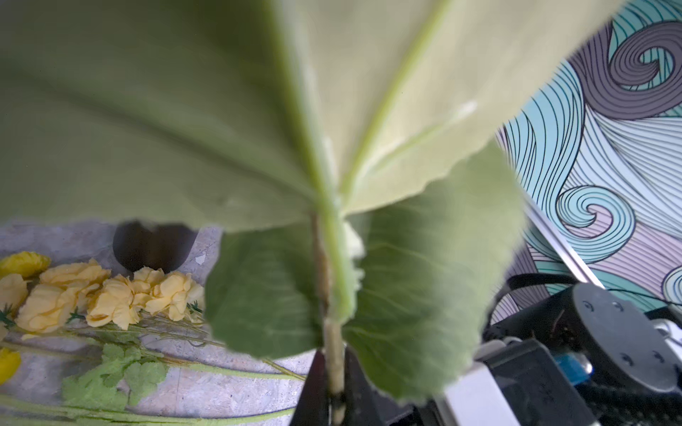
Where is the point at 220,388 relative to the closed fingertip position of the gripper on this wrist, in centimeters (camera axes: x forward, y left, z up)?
(24.8, 16.7, -18.0)

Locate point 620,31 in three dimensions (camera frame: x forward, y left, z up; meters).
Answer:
(0.504, -0.598, 0.368)

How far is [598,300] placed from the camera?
153 mm

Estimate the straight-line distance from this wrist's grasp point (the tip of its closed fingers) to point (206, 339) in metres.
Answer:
0.36

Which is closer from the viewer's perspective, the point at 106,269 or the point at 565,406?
the point at 565,406

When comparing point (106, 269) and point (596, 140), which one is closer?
point (106, 269)

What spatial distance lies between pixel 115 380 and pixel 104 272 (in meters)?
0.12

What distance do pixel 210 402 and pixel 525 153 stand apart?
2.727 ft

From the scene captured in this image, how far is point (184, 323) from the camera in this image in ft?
1.17

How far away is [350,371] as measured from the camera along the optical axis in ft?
0.25

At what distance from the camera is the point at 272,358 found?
8.1cm

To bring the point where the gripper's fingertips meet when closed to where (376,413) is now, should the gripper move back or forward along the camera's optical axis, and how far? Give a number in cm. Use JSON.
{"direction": "back", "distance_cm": 3.3}

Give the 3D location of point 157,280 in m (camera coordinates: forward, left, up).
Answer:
(0.328, 0.246, -0.081)

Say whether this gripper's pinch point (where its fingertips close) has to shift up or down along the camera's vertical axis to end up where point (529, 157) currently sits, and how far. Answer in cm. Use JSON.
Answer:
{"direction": "up", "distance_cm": 19.7}

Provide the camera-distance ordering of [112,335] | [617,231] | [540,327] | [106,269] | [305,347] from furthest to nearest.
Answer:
[617,231], [106,269], [112,335], [540,327], [305,347]

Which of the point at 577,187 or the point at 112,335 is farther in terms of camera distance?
the point at 577,187

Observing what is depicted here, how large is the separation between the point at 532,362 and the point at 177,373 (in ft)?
1.31

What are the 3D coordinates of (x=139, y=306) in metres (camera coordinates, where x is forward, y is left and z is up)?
(0.302, 0.249, -0.105)

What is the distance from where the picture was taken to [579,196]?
57.2 centimetres

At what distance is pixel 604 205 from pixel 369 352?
76.8 centimetres

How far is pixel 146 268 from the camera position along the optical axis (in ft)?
1.13

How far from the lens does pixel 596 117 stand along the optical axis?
539mm

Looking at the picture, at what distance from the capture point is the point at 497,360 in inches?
3.81

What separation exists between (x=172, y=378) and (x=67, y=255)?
21.0 centimetres

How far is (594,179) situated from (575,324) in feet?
2.07

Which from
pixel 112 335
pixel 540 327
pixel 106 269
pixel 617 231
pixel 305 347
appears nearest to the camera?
pixel 305 347

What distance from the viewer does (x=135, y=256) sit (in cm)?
33.8
